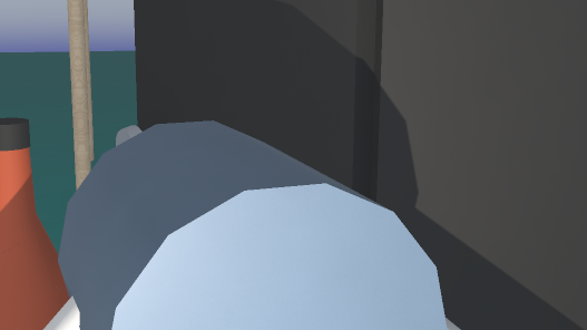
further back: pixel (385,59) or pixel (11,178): Pixel (11,178)
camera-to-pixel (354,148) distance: 442 mm
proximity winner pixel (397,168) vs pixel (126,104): Pixel (397,168)
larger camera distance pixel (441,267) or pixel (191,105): Pixel (191,105)
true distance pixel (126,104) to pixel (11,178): 2243 mm
